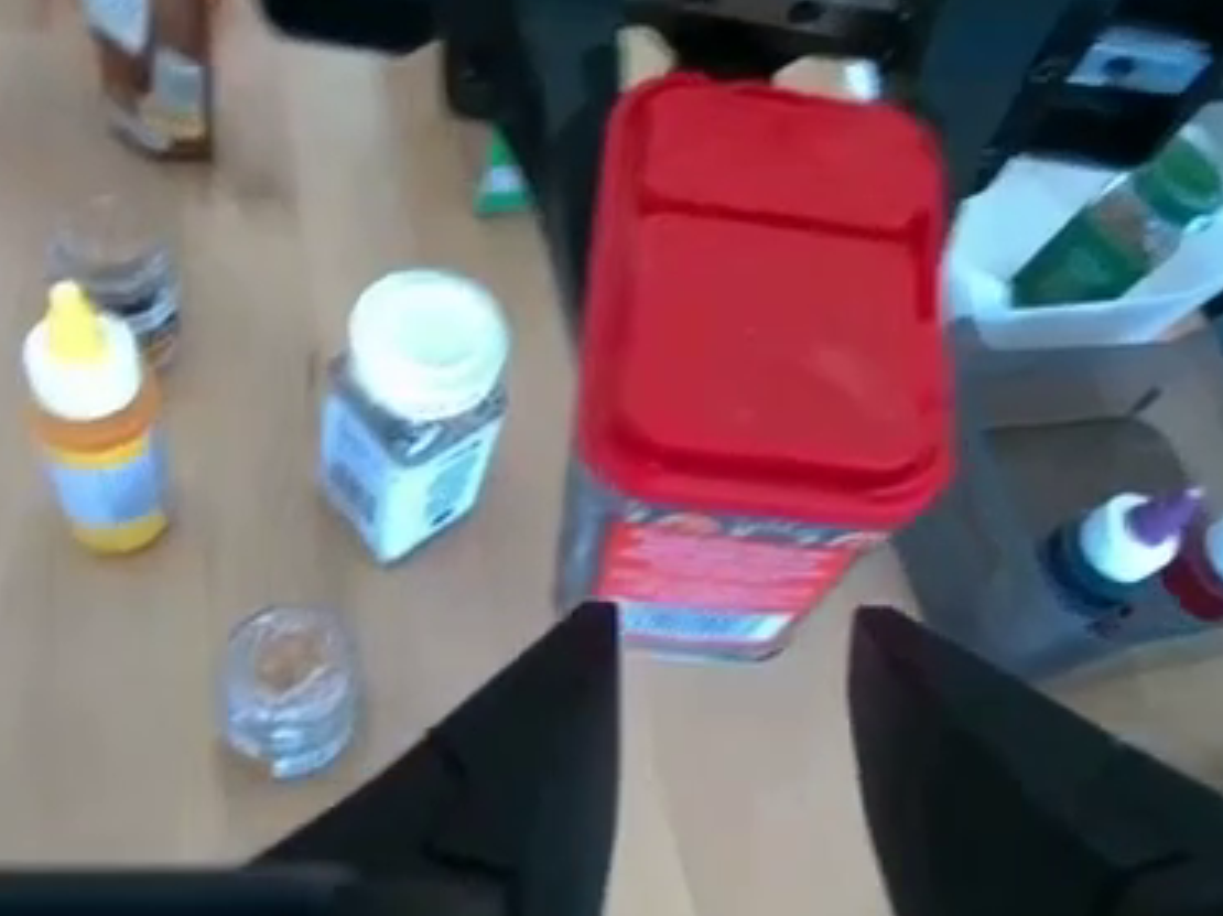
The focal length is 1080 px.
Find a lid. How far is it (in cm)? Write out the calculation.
Position in the image: (765, 395)
Edges: (588, 282), (940, 320)
Span in the image = √((940 - 588)² + (320 - 282)²) = 354 px
Real span ≈ 4.6 cm
Depth = focal length · real span / span in the image = 1080 · 4.6 / 354 = 14.0 cm
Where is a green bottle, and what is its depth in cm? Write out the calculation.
Position in the image: (1118, 239)
Edges: (1092, 206), (1146, 273)
Span in the image = √((1146 - 1092)² + (273 - 206)²) = 86 px
Real span ≈ 3.9 cm
Depth = focal length · real span / span in the image = 1080 · 3.9 / 86 = 49.0 cm
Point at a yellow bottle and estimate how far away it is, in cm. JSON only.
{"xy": [90, 378], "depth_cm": 28.4}
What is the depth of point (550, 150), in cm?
16.5
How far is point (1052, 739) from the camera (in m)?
0.075
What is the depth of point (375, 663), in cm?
36.4
